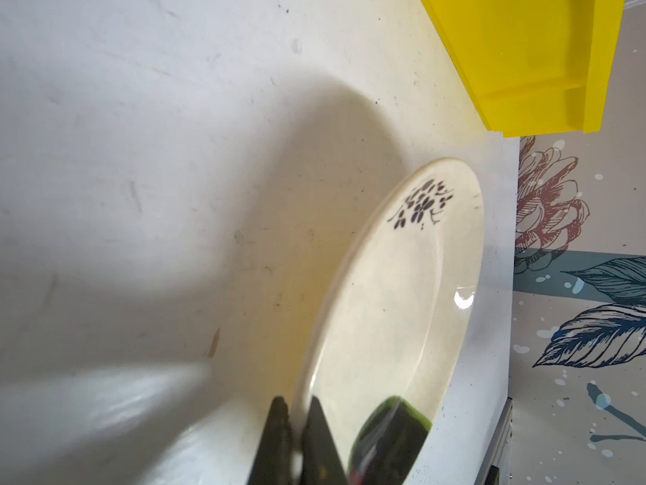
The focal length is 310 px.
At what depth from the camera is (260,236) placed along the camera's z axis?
0.103 m

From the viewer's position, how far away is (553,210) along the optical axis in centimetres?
65.3

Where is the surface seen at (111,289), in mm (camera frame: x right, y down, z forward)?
(-50, 10, 67)

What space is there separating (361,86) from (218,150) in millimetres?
93

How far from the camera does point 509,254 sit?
1.937ft

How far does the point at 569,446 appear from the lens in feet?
2.132

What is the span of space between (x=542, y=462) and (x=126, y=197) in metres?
0.886

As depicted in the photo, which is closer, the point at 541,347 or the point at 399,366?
the point at 399,366

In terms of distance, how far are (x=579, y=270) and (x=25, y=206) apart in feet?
2.586

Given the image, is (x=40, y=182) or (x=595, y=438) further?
(x=595, y=438)

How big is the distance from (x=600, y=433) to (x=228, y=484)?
0.784 metres

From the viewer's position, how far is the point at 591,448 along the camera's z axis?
63.0cm

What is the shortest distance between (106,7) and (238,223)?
0.190 ft

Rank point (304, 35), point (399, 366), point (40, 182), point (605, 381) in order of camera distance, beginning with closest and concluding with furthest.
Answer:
point (40, 182) → point (304, 35) → point (399, 366) → point (605, 381)

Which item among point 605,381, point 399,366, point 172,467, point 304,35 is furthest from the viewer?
point 605,381

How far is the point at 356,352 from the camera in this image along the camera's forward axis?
13.5 cm

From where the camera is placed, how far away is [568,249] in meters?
0.640

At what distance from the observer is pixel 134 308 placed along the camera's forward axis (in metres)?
0.073

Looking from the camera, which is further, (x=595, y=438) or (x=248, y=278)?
(x=595, y=438)

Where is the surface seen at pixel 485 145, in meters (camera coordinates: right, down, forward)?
(0.192, -0.110, 0.388)

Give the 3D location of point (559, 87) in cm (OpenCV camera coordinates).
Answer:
(20.0, -12.4, 28.2)

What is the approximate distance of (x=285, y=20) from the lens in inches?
4.21

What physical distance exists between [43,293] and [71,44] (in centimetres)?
4.8
